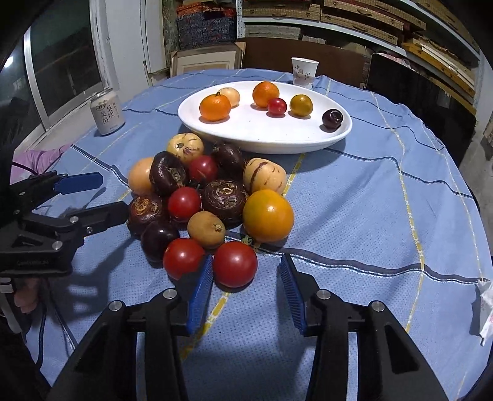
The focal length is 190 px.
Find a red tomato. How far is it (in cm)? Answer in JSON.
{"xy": [234, 263], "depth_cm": 11.1}
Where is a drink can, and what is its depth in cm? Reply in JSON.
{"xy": [107, 112], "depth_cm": 25.6}
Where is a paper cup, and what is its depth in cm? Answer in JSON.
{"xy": [304, 71], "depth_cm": 37.4}
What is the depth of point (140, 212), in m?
0.140
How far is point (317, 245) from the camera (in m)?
0.142
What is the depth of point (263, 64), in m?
1.033
